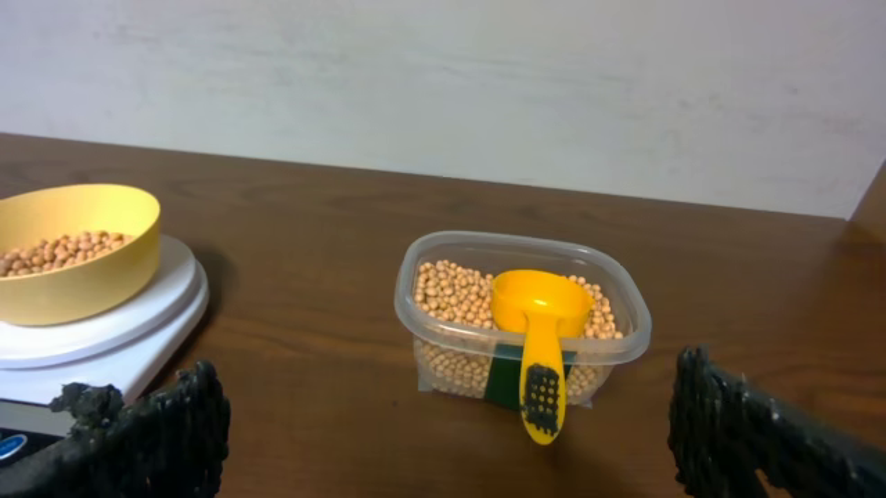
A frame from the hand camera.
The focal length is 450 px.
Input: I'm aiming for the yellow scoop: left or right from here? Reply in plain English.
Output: To line up with the yellow scoop, the gripper must shift right.
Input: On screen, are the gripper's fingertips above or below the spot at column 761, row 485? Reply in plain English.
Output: The gripper's fingertips appear above the spot at column 761, row 485 in the image.
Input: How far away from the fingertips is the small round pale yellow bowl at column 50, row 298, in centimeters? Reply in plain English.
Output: Straight-line range from the fingertips to the small round pale yellow bowl: 26.8 cm.
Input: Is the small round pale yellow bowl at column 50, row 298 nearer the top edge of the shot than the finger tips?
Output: Yes.
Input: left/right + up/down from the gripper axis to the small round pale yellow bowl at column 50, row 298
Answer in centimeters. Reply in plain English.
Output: The sideways and vertical offset from the gripper's axis to the small round pale yellow bowl at column 50, row 298 is 21.9 cm left and 5.9 cm down.
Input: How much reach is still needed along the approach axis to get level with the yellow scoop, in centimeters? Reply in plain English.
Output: The approach depth from the fingertips to the yellow scoop is about 20.4 cm.
